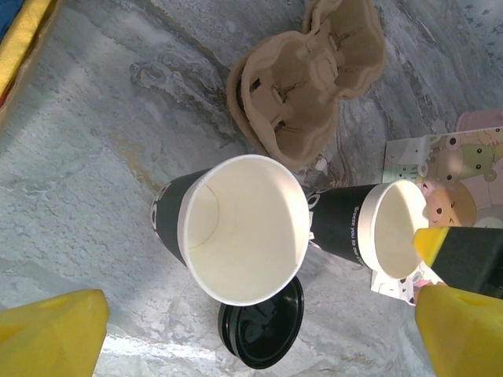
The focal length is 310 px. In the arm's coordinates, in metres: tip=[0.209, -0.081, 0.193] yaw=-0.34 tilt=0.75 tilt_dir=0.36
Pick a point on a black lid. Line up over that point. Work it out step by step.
Black lid: pixel (259, 333)
Where the gripper would land: (127, 234)
Error right in the image: about 0.117 m
Error up in the image: about -0.103 m
Image right, in the arm's axes = (cos(yaw), sin(yaw)) = (cos(-0.34), sin(-0.34)) = (0.943, -0.333)
Image up, in the arm's axes = (-sin(yaw), cos(yaw)) = (0.333, 0.943)
Move = error right * image right + error up * image up = 0.117 * (0.943, -0.333) + (-0.103) * (0.333, 0.943) = (0.076, -0.136) m
Goal = tip + move = (0.209, -0.081) + (0.076, -0.136) = (0.285, -0.217) m
Distance to move = sqrt(0.076^2 + (-0.136)^2) = 0.156 m
Lined up already (within 0.02 m)? 0.156 >= 0.02, so no
